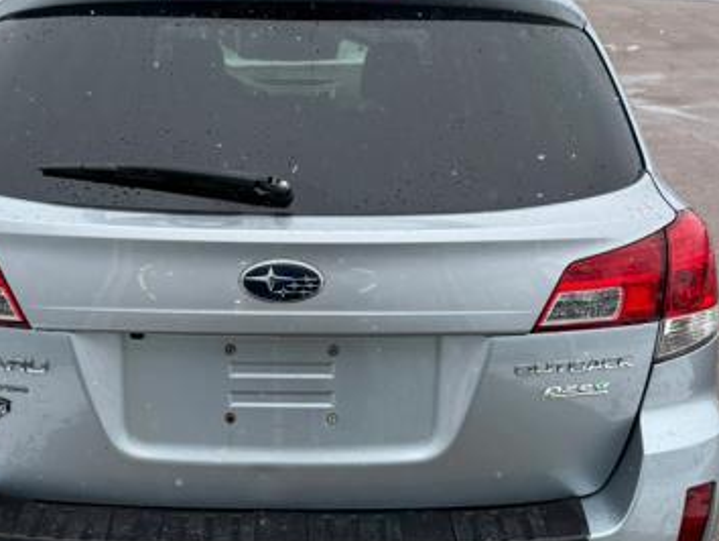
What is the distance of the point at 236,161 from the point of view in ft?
7.20

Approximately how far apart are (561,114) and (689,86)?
15.3 m

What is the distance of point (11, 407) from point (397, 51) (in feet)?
3.81

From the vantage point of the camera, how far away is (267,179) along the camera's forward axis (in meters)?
2.16

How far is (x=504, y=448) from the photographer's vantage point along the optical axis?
2.20 meters

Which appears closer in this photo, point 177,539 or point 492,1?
point 177,539

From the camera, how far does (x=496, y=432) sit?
2183mm

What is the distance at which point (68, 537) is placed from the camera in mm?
2096

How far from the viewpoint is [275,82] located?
93.5 inches

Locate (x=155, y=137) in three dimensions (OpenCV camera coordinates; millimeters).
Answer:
(-442, -288, 2235)

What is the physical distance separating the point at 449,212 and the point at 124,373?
0.75 metres

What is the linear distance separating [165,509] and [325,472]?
0.35m

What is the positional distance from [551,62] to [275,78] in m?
0.65

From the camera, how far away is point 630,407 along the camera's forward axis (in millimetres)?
2270

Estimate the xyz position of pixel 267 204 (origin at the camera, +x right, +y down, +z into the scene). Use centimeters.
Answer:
(-19, -14, 213)

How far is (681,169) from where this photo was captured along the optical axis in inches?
400

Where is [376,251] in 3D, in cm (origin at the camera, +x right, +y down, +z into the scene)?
(3, -4, 208)

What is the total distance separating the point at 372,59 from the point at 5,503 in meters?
1.28

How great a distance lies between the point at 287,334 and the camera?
82.2 inches
